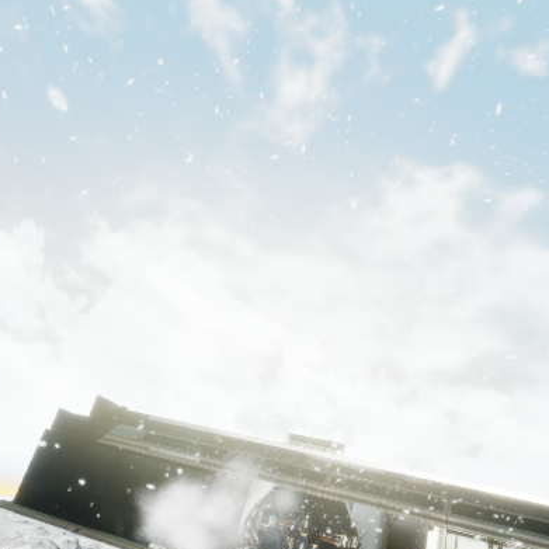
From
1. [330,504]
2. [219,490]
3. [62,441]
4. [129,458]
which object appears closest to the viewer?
[219,490]

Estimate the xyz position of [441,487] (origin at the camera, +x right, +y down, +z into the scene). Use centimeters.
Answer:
(560, 733, 1422)

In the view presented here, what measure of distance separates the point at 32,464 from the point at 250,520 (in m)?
8.69

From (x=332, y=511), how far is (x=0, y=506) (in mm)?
13247

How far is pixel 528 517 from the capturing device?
12009 mm

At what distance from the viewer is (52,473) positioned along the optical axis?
1524 centimetres

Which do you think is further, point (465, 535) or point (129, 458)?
point (129, 458)

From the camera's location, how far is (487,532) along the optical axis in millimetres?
11445

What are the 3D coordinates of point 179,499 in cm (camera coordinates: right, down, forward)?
(-310, 745, 1362)

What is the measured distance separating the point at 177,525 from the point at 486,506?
9769 mm

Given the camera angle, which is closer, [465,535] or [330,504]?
[465,535]

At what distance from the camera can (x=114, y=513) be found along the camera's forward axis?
45.5 ft

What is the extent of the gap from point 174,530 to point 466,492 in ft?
31.5

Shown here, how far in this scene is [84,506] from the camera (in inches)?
562

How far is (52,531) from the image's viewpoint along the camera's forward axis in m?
12.5

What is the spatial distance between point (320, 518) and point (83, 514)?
424 inches

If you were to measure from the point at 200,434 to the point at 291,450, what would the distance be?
380 cm

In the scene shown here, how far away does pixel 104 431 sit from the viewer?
53.9 ft

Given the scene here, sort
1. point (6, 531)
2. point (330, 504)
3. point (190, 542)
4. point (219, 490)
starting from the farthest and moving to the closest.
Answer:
point (330, 504) → point (219, 490) → point (190, 542) → point (6, 531)

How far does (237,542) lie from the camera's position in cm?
1212

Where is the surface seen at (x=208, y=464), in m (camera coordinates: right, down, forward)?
(-2.25, 6.62, 14.45)

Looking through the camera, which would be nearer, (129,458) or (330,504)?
(129,458)

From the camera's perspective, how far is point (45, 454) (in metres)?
15.7
